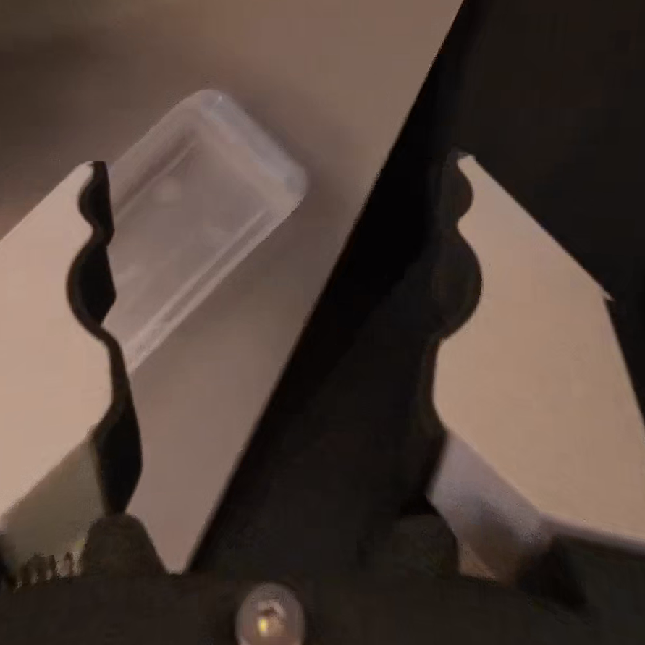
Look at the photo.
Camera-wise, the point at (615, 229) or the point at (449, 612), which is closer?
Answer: Closer: the point at (449, 612)
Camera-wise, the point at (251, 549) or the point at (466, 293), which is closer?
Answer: Closer: the point at (466, 293)
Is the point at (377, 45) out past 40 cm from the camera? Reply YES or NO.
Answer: NO.
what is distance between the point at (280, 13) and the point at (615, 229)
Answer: That's roughly 17.9 cm.
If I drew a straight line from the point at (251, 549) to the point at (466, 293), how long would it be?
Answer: They're about 19.7 cm apart.
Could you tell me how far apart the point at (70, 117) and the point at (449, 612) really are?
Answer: Around 23.0 cm, point to point.
